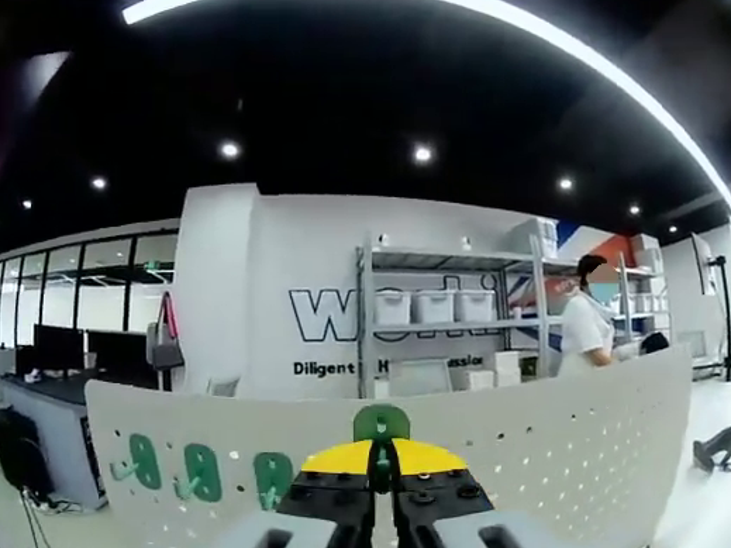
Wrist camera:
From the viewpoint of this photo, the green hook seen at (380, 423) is 0.4 feet away.
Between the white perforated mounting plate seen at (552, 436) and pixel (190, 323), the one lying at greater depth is pixel (190, 323).
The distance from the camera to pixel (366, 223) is 9.3 feet.
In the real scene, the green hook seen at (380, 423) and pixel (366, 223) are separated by 9.0 feet, point to point.
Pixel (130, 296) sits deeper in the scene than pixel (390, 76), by 2.8 feet.
